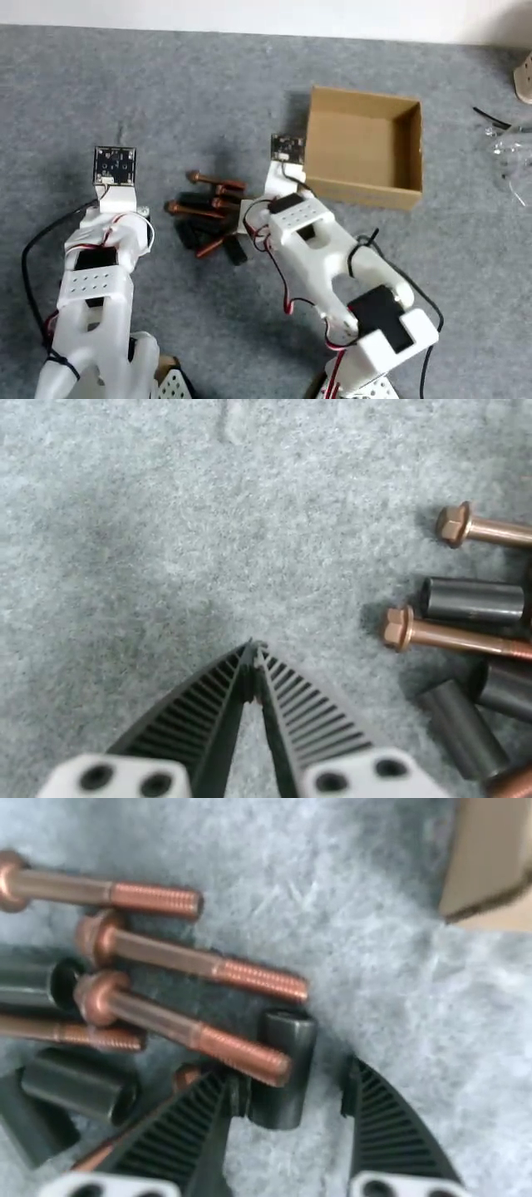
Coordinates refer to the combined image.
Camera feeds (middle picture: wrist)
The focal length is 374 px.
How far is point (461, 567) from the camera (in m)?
0.171
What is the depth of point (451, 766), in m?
0.148
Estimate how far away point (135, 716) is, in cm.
17.3
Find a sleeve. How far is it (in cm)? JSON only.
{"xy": [474, 600], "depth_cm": 15.0}
